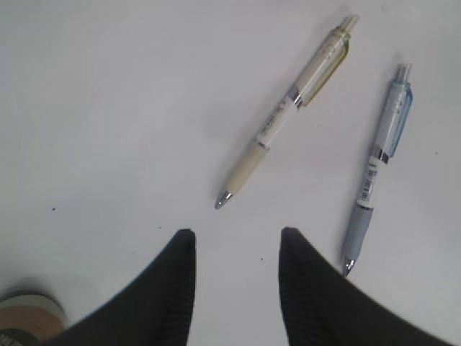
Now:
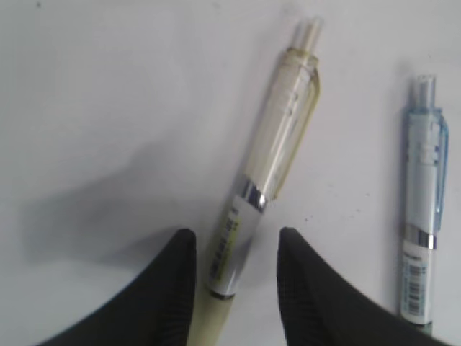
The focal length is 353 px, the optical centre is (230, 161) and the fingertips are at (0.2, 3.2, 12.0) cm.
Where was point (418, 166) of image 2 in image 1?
[388, 112]
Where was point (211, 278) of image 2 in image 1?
[260, 135]
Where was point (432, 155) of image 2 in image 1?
[398, 107]
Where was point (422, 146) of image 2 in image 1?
[394, 101]
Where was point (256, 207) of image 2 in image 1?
[295, 103]
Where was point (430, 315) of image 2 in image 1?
[372, 203]
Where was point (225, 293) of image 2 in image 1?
[266, 144]
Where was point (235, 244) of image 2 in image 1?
[279, 120]
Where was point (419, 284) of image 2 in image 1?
[371, 181]
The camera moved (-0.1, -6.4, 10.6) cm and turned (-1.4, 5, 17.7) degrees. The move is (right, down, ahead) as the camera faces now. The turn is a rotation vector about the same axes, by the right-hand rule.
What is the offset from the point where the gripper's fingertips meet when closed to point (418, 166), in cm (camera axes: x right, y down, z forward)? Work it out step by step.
In image 1: (388, 112)
Lens distortion: small
Corrected for the turn = (388, 112) rotated by (1.4, -5, -17.7) degrees = (331, 65)
Shift in y = 65 - 166 = -101 px
Pixels from centre = 65 - 161 = -96 px
Depth = (focal length * move down - pixels from centre * move ahead) / shift = (353 * (-6.4) - (-96) * 10.6) / (-101) = (-2259.2 - (-1017.6)) / (-101) = -1241.6 / (-101) = 12.3 cm
Right of the camera = (x - centre x) * depth / focal length = (418 - 230) * 12.3 / 353 = 6.6 cm
Down from the camera = (y - centre y) * depth / focal length = (166 - 161) * 12.3 / 353 = 0.2 cm
From the fingertips = (right, down, depth) - fingertips = (6.6, 0.2, 12.3) - (0.2, 3.2, 12.0) = (6.4, -3.0, 0.3) cm
Between the fingers? no
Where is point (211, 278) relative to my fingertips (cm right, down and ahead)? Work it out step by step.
In image 1: (260, 135)
Lens distortion: small
Corrected for the turn = (260, 135) rotated by (1.4, -5, -17.7) degrees = (219, 123)
Shift in y = 123 - 278 = -155 px
Pixels from centre = 123 - 161 = -38 px
Depth = (focal length * move down - pixels from centre * move ahead) / shift = (353 * (-6.4) - (-38) * 10.6) / (-155) = (-2259.2 - (-402.8)) / (-155) = -1856.4 / (-155) = 12.0 cm
Right of the camera = (x - centre x) * depth / focal length = (211 - 230) * 12.0 / 353 = -0.6 cm
Down from the camera = (y - centre y) * depth / focal length = (278 - 161) * 12.0 / 353 = 4.0 cm
From the fingertips = (right, down, depth) - fingertips = (-0.6, 4.0, 12.0) - (0.2, 3.2, 12.0) = (-0.8, 0.8, 0.0) cm
Between the fingers? yes
